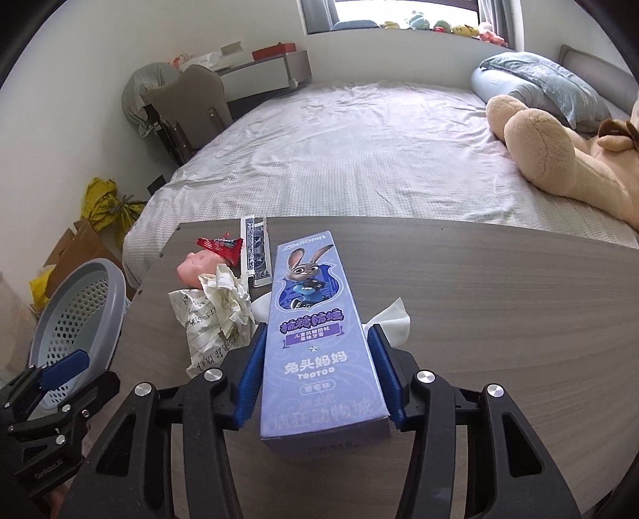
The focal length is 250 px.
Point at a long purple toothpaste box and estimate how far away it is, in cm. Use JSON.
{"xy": [322, 399], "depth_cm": 7.6}
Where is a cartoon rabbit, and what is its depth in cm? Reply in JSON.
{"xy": [300, 272], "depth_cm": 14.6}
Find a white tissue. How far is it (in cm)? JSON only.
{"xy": [395, 327], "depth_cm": 14.9}
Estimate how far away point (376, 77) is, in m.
1.18
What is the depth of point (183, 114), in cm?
95.3
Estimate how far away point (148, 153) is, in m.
1.21
